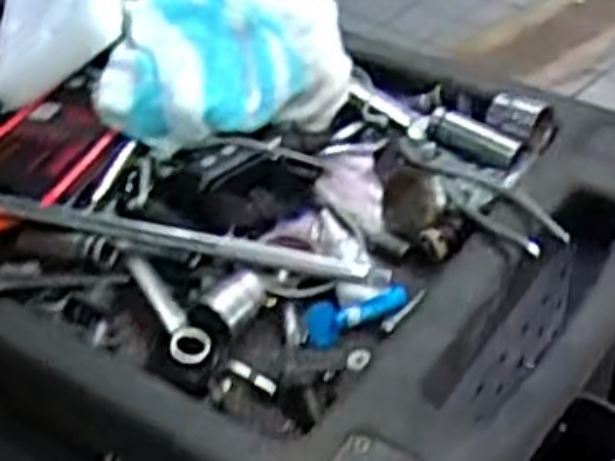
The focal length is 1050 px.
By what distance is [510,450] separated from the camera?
0.635m

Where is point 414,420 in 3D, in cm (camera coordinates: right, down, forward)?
(6.6, 11.7, 64.4)

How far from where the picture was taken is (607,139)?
33.70 inches

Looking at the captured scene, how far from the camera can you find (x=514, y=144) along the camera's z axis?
854 mm

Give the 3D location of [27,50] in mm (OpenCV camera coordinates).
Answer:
(-253, -163, 942)

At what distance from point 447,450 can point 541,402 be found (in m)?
0.071

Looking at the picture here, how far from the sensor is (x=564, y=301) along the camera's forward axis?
2.768ft

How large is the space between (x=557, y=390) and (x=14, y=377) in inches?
14.30

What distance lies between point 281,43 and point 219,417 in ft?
1.209

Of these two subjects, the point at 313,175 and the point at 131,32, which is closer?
the point at 313,175

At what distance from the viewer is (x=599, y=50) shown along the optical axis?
277.4 cm

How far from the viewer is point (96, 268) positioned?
76.3 centimetres

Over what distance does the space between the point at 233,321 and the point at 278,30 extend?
30.5 centimetres

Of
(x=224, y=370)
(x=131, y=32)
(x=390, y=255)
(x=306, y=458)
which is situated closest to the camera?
(x=306, y=458)

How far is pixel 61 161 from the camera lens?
2.711ft

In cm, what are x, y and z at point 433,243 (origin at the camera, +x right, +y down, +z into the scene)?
(9.2, 1.0, 76.6)

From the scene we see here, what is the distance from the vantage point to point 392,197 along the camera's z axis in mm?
799

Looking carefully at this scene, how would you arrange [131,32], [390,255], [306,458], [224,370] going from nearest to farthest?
[306,458]
[224,370]
[390,255]
[131,32]

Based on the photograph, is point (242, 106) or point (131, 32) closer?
point (242, 106)

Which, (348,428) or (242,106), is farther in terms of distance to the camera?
(242,106)

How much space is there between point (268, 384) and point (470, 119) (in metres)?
0.307

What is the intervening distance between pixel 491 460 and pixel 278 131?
0.358 m

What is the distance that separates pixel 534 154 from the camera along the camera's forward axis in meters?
0.846
